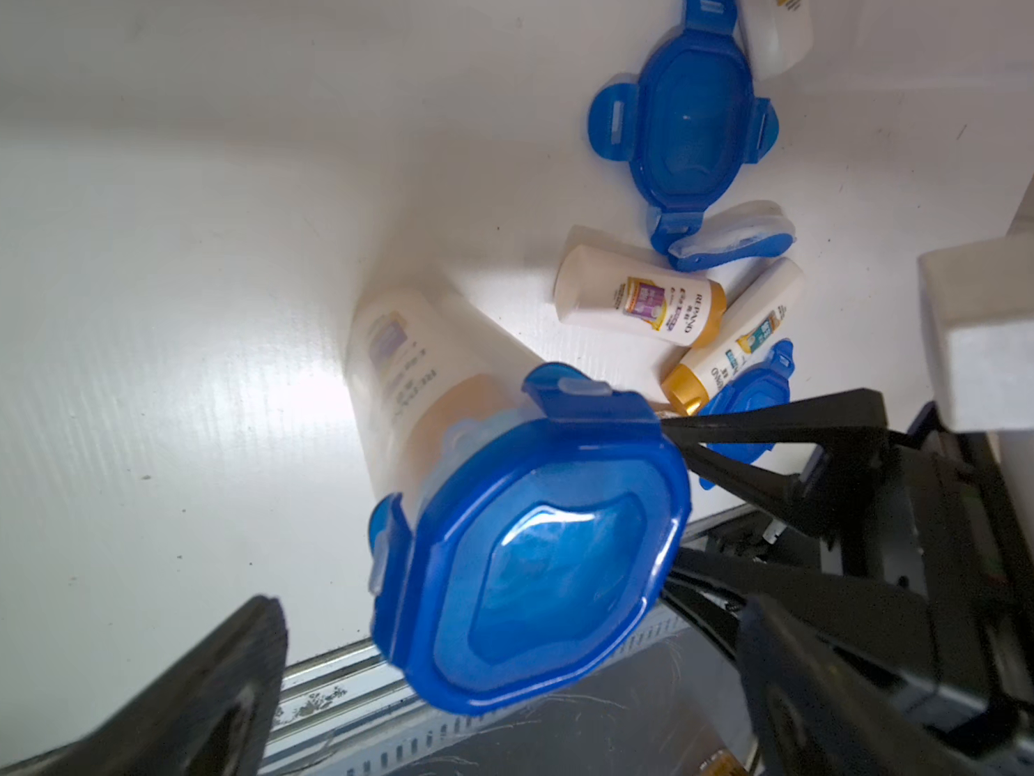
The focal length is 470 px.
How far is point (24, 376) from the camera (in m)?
0.17
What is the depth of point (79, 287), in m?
0.17
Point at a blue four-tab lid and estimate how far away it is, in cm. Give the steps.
Position in the image: (525, 574)
Opposite edges: (396, 665), (661, 434)
Span in the image = sqrt((661 - 396)**2 + (665 - 434)**2) = 352 px
Physical span ~ 7.9 cm
Distance = focal length * physical span / span in the image = 470 * 7.9 / 352 = 10.5 cm
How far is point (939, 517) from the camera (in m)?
0.14
